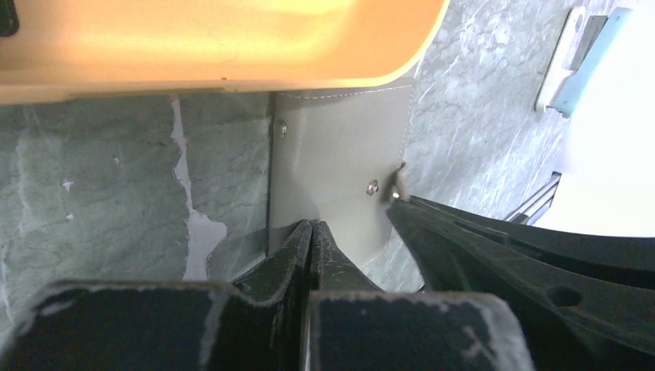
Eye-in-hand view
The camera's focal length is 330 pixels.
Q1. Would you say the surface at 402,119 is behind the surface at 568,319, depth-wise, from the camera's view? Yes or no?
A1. yes

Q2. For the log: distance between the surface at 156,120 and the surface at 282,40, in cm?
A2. 4.9

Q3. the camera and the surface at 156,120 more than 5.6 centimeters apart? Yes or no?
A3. yes

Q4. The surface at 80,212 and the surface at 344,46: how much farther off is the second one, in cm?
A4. 2.5

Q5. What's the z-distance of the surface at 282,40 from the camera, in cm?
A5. 11.4

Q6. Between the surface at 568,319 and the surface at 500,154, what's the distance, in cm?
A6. 26.5

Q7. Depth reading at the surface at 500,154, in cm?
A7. 33.0

